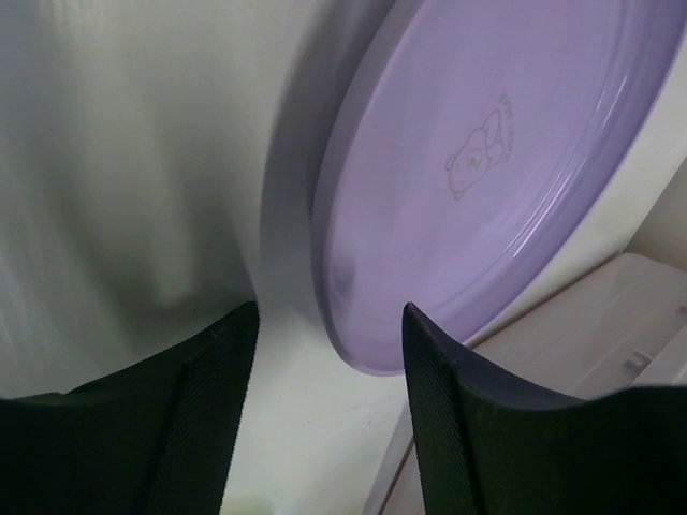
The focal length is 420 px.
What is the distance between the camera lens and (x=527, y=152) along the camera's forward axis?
0.691ft

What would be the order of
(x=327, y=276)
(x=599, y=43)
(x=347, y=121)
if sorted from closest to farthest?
(x=347, y=121), (x=327, y=276), (x=599, y=43)

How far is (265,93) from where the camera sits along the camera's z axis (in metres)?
0.107

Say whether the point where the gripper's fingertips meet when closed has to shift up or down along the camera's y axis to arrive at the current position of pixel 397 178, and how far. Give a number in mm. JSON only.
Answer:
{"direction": "up", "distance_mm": 47}

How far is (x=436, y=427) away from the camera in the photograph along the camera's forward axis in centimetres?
9.1

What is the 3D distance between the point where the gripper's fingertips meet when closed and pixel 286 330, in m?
0.027

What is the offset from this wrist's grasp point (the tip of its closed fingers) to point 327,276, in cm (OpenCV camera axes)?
(0.1, -1.2, -1.6)

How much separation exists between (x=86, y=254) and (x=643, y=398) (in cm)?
11.0

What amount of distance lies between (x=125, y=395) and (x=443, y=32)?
133 mm

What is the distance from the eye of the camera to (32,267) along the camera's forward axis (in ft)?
0.310

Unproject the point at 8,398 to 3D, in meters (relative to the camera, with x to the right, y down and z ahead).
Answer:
(-0.087, 0.036, 0.108)

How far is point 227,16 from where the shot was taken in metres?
0.091

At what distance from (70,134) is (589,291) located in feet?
1.377

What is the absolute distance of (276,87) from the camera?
0.354 feet

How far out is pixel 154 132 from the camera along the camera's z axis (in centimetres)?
9.5

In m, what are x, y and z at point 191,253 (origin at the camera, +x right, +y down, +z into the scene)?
(-0.043, -0.002, 0.120)

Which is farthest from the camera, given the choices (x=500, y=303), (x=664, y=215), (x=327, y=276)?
(x=664, y=215)

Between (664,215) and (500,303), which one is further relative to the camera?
(664,215)

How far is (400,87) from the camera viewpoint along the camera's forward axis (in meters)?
0.133

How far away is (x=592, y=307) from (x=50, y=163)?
1.308 ft

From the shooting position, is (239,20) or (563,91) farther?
(563,91)

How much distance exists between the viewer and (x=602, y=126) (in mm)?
233

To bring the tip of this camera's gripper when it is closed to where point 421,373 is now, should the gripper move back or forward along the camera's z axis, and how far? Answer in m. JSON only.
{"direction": "back", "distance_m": 0.040}

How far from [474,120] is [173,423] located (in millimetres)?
151

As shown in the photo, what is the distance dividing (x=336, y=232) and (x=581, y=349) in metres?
0.261

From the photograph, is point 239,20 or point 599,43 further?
point 599,43

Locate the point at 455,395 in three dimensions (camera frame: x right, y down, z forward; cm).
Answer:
(2.0, 2.4, 7.7)
